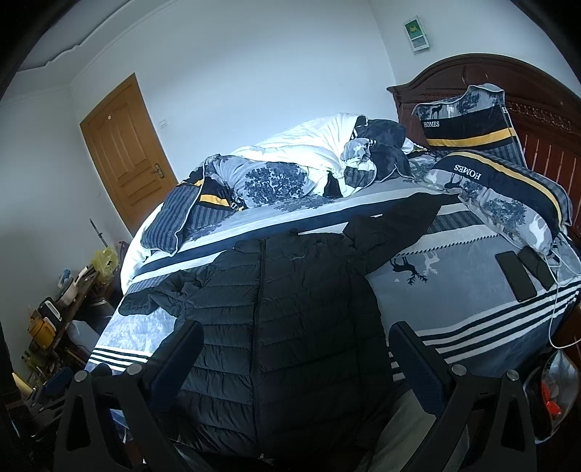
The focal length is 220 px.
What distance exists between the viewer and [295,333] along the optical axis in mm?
426

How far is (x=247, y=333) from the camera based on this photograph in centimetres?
45.3

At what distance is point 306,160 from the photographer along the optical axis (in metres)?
0.97

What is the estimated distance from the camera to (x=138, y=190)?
6.593 feet

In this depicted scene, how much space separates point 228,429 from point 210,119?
224.5 centimetres

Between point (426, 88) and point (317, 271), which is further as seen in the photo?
point (426, 88)

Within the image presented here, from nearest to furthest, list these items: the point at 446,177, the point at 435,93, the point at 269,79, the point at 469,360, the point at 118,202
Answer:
the point at 469,360 → the point at 446,177 → the point at 435,93 → the point at 269,79 → the point at 118,202

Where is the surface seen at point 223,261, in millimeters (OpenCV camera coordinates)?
(-230, 17, 702)

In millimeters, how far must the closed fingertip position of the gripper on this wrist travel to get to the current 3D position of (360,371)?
284

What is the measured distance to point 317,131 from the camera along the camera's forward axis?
1.06 m

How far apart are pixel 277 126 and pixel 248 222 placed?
132.2 cm

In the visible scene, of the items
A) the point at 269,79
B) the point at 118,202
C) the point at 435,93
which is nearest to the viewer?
the point at 435,93

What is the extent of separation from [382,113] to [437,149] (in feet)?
3.51

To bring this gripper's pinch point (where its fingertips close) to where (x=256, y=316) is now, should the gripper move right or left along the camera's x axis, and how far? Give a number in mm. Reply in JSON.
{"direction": "left", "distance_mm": 86}

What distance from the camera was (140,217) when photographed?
220.1 cm

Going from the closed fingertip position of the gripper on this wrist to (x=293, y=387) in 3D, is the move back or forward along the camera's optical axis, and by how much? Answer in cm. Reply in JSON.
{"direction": "forward", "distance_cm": 21.6}

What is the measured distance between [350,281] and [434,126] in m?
1.12

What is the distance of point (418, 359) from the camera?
0.08m

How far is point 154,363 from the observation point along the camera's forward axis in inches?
2.83

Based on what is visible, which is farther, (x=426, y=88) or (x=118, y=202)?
(x=118, y=202)

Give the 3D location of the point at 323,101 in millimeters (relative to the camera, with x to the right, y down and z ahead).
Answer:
(269, -1432, 1684)

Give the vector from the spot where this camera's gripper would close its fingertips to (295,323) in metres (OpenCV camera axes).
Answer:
(0.000, 0.100, 0.315)

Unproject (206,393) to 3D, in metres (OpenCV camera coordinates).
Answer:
(-0.180, 0.280, 0.373)

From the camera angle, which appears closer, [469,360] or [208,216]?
[469,360]

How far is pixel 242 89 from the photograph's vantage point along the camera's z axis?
157.8 centimetres

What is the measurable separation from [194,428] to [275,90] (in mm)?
2257

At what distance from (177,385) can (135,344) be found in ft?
2.33
